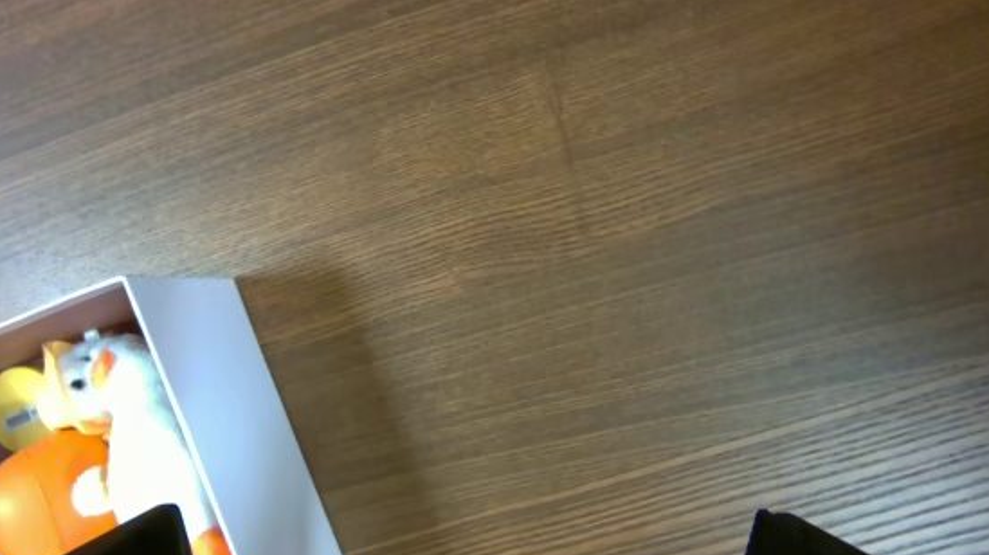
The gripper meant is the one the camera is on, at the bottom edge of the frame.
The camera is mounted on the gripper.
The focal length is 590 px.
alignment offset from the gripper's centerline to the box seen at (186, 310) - Left: 13.6 centimeters, then down: 3.5 centimeters.
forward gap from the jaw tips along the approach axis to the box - 16.9 centimeters.
